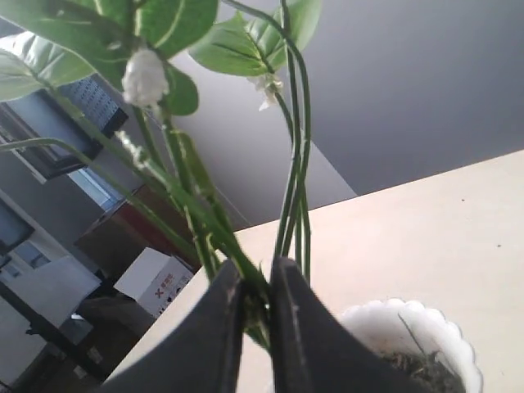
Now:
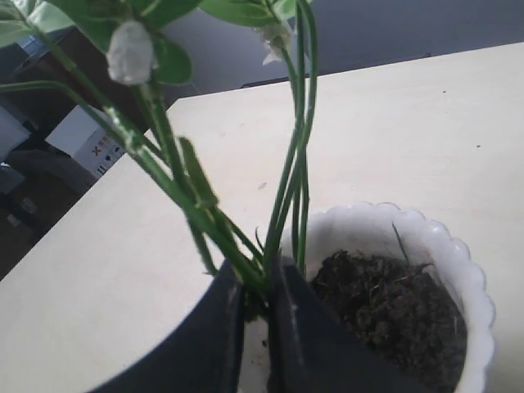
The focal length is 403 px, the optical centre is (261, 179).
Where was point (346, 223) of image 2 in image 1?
[364, 322]
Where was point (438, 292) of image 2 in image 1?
[450, 379]
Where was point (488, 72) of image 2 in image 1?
[500, 178]
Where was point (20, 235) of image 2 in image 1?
[84, 388]
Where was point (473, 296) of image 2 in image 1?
[470, 372]
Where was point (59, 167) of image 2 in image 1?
[124, 313]
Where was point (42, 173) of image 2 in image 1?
[109, 321]
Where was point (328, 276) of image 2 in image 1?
hidden
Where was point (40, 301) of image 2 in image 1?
out of view
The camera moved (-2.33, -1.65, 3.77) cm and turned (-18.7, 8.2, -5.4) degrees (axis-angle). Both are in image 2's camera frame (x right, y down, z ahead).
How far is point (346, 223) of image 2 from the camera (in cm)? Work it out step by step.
In image 1: (364, 322)
Lens distortion: small
With the camera's turn undone = (364, 322) rotated by (18.7, -8.2, 5.4) degrees = (293, 189)
Disparity in x = 293 - 346 = -53 px
Pixels from centre = 293 - 261 = 32 px
Depth = (focal length * move right - pixels from centre * move ahead) / disparity = (403 * (-2.33) - 32 * 3.77) / (-53) = (-938.99 - 120.64) / (-53) = -1059.63 / (-53) = 20.0 cm
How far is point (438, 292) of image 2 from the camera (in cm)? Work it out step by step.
In image 1: (450, 379)
Lens distortion: small
With the camera's turn undone = (450, 379) rotated by (18.7, -8.2, 5.4) degrees = (358, 239)
Disparity in x = 358 - 438 = -80 px
Pixels from centre = 358 - 261 = 97 px
Depth = (focal length * move right - pixels from centre * move ahead) / disparity = (403 * (-2.33) - 97 * 3.77) / (-80) = (-938.99 - 365.69) / (-80) = -1304.68 / (-80) = 16.3 cm
